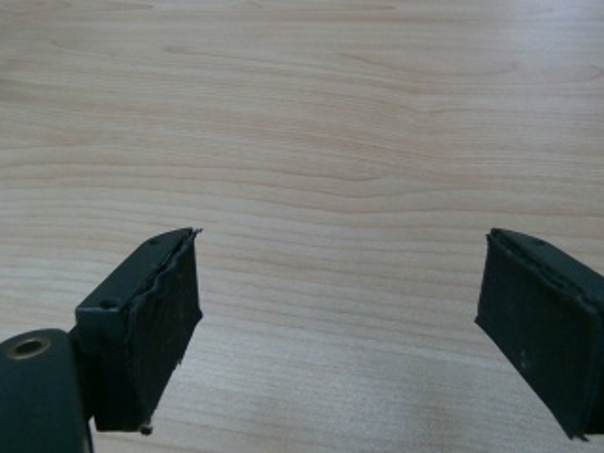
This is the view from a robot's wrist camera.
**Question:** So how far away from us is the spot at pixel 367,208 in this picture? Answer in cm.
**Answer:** 17.7 centimeters

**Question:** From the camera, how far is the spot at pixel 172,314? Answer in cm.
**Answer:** 8.2 centimeters

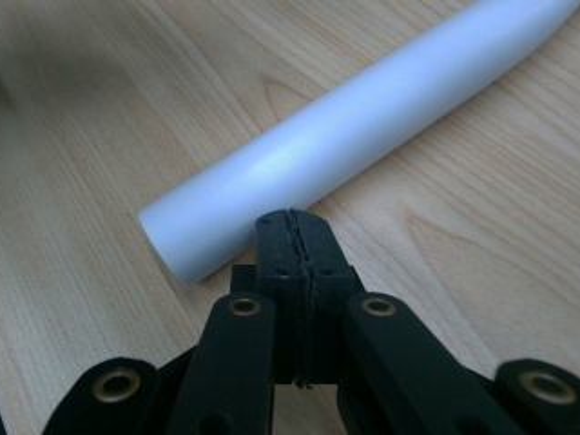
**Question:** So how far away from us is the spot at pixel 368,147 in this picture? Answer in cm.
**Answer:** 11.6 centimeters

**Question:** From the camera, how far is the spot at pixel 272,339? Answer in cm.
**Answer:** 6.2 centimeters

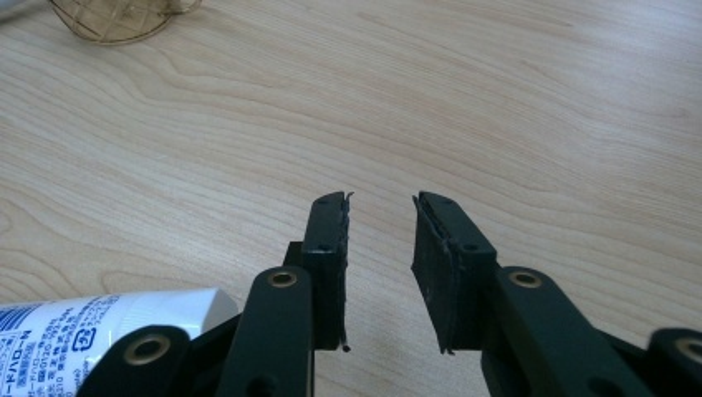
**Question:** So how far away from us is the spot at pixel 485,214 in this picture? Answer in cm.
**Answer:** 17.3 centimeters

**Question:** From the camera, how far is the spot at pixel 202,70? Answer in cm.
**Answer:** 22.0 centimeters

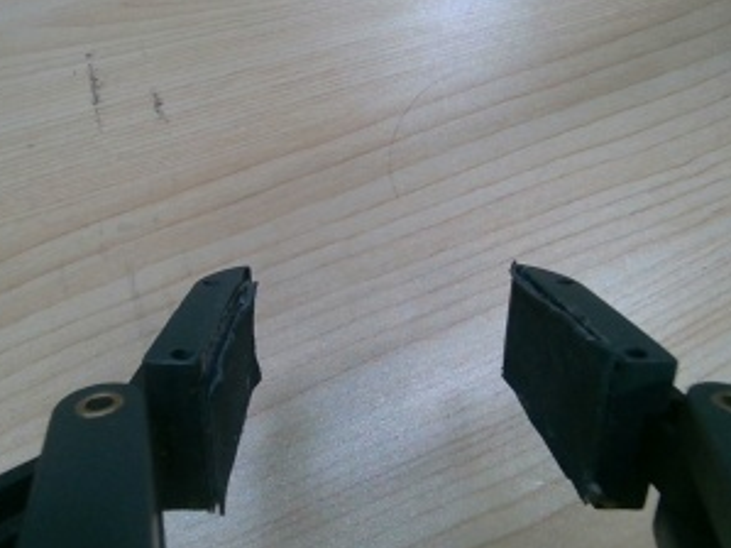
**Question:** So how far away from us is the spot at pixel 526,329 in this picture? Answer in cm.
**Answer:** 9.7 centimeters

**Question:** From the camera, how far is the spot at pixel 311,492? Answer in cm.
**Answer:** 12.2 centimeters

